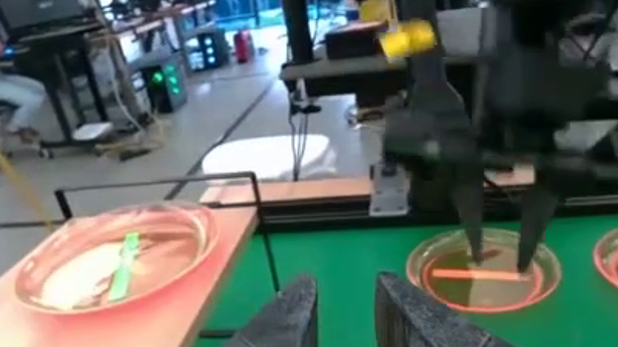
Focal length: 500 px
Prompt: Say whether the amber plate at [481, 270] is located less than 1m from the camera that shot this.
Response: yes

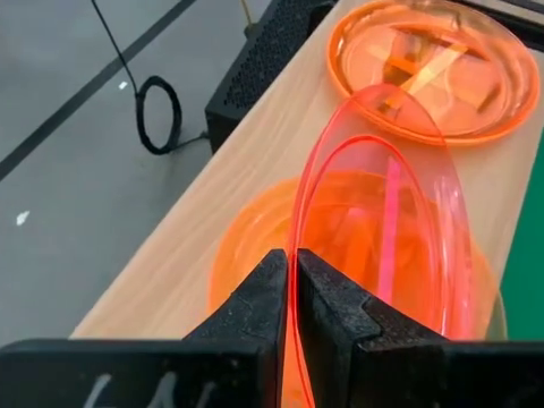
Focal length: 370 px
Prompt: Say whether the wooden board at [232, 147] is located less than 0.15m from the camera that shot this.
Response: no

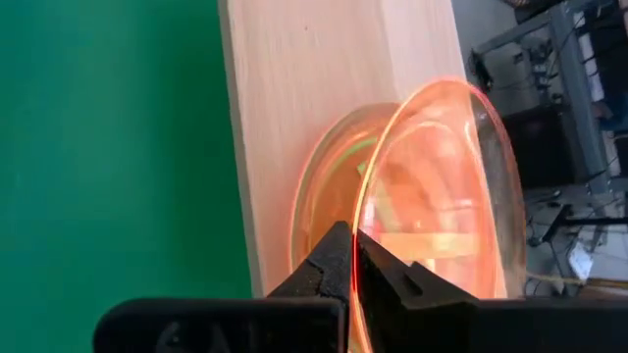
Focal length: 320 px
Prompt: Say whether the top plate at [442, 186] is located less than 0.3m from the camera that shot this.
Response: yes

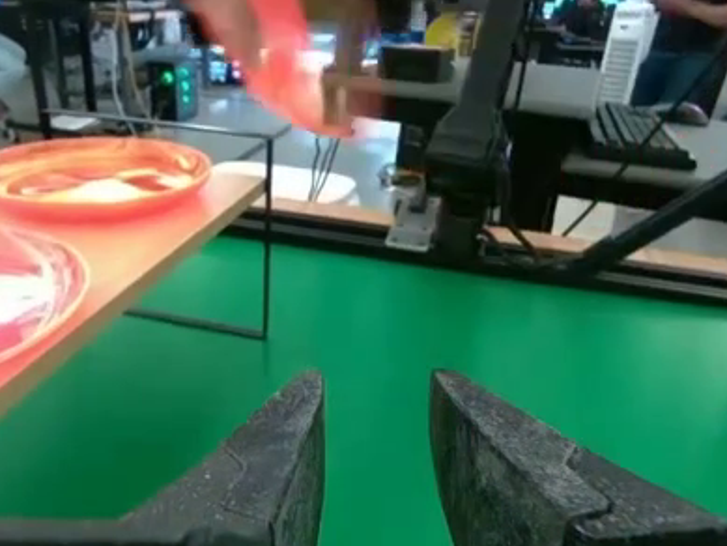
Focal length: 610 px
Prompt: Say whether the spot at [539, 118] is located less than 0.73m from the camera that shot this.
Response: no

